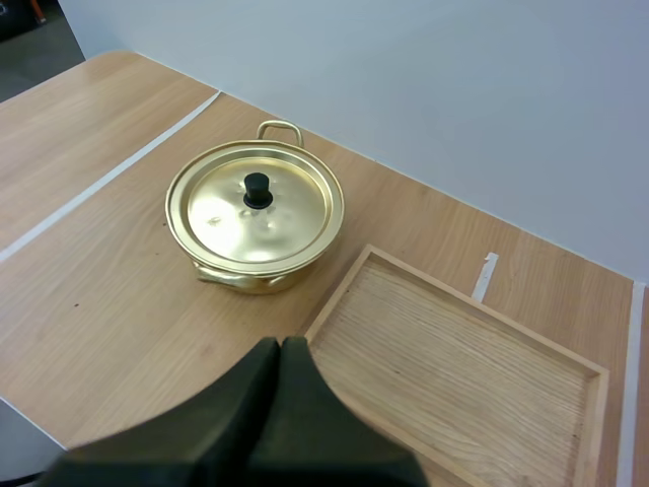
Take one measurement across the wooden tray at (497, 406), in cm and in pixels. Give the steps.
Actual size ≈ 26.0 cm
Edge pixels: (317, 319), (596, 467)
Size in the image = √((596 − 317)² + (467 − 319)²) = 316 px
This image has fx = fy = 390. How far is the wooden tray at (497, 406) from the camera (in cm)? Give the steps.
Distance = focal length × actual size ÷ size in the image = 390 × 26.0 ÷ 316 = 32.1 cm
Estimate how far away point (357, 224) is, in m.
0.473
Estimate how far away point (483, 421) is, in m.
0.344
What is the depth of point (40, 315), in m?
0.370
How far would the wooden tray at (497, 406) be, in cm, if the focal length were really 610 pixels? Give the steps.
Distance = focal length × actual size ÷ size in the image = 610 × 26.0 ÷ 316 = 50.2 cm
